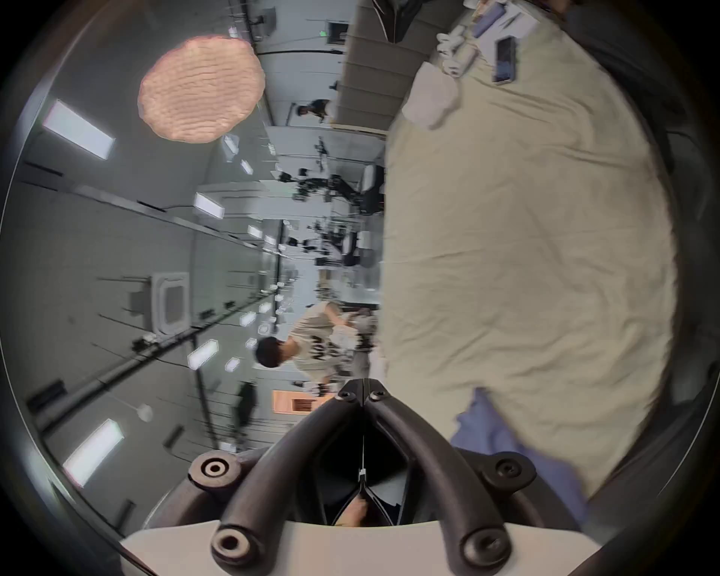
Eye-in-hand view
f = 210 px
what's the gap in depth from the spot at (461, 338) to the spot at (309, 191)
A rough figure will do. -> 2.3 m.
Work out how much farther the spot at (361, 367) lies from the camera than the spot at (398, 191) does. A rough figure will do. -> 0.7 m.
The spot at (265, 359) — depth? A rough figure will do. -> 1.2 m.
